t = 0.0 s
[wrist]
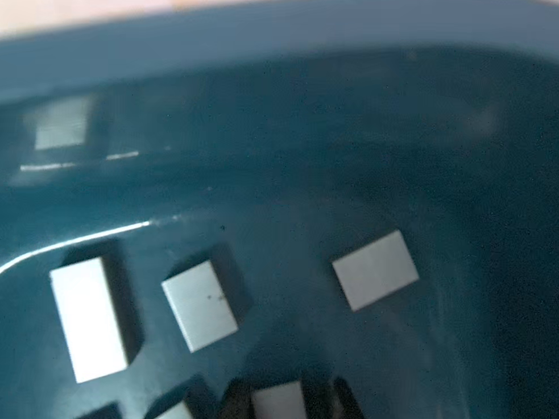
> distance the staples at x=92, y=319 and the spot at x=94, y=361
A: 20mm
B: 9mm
B
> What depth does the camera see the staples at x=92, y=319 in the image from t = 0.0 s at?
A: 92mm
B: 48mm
A
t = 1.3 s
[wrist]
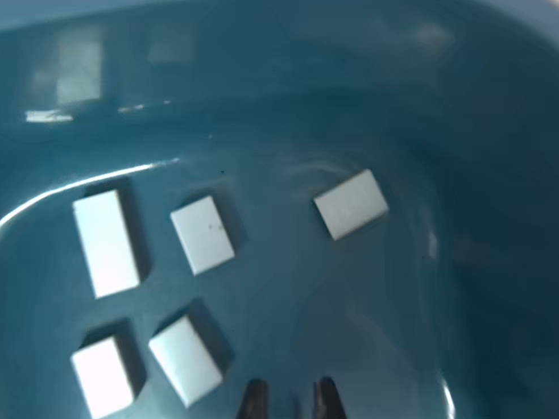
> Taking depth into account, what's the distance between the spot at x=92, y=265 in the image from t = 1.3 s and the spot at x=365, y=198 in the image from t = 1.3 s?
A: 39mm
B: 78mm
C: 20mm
B
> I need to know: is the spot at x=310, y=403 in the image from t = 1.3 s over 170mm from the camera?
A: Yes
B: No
B
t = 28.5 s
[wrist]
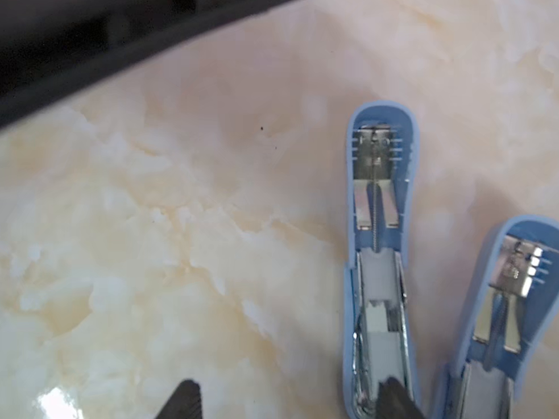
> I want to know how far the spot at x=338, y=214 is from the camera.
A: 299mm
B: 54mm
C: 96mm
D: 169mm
D
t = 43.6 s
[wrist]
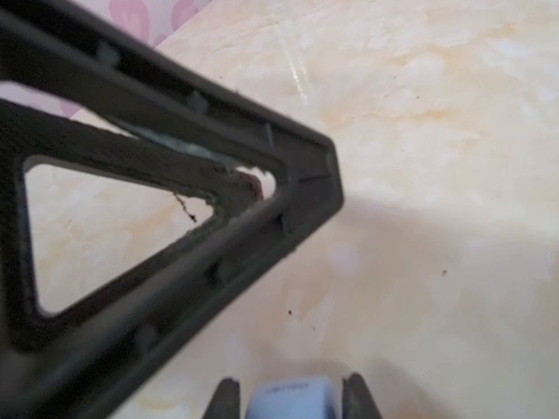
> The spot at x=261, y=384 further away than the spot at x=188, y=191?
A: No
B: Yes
B
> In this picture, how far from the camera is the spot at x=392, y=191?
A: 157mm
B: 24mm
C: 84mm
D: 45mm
A
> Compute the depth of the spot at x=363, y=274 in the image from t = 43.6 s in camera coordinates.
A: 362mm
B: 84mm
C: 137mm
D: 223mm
C
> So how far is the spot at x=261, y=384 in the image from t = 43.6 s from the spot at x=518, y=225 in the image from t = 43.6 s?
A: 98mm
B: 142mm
A
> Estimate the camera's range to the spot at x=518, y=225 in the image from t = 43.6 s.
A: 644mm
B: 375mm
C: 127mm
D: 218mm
C
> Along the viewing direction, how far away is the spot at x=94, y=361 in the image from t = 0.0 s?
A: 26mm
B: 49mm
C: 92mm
C
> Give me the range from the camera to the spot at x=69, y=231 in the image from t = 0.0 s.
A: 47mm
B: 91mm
B
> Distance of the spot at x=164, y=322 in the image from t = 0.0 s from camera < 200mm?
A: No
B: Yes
B
